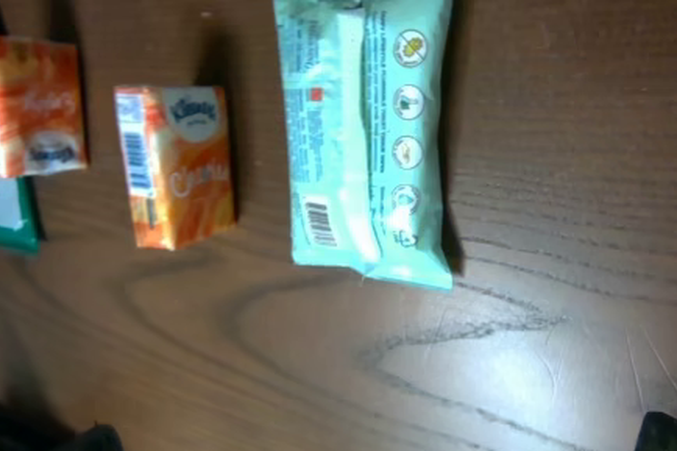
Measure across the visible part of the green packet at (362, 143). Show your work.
True size ~ 6.4 cm
Edge pixels: (290, 144), (436, 143)
Apparent size = sqrt((436 - 290)**2 + (144 - 143)**2) = 146 px
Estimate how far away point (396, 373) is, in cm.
26.7
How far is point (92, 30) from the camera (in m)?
0.286
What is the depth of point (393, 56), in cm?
18.9
